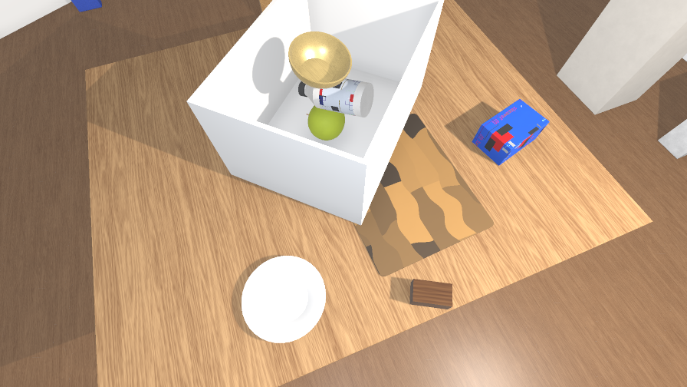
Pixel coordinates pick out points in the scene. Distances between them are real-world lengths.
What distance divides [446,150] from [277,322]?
0.50m

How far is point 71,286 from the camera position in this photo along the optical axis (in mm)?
1392

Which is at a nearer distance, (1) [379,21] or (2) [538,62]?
(1) [379,21]

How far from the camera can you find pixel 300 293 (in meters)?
0.59

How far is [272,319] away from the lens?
22.41 inches

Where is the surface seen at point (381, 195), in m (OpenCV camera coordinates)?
(0.078, 0.004, 0.679)

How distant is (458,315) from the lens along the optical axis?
132.0 cm

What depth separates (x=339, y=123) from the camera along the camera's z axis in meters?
0.69

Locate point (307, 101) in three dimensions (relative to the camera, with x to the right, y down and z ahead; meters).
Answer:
(-0.088, -0.221, 0.795)

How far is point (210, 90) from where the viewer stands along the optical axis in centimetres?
54.2

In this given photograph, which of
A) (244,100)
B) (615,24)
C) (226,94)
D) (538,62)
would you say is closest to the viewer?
(226,94)

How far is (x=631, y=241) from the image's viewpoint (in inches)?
57.22

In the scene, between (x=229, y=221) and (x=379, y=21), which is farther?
(x=379, y=21)

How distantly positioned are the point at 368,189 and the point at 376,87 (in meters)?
0.36

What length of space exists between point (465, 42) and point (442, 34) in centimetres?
6.7

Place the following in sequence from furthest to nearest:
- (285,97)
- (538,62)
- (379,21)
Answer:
(538,62), (285,97), (379,21)

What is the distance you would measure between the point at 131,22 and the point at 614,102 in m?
2.95

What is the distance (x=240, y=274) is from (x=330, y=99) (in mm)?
366

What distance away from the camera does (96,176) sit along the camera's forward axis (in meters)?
0.71

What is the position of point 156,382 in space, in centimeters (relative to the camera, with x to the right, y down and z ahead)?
(-30.2, 30.4, 53.1)

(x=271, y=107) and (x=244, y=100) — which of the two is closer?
(x=244, y=100)

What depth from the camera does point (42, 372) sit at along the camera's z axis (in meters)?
1.25

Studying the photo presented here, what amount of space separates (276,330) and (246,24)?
215.9 cm
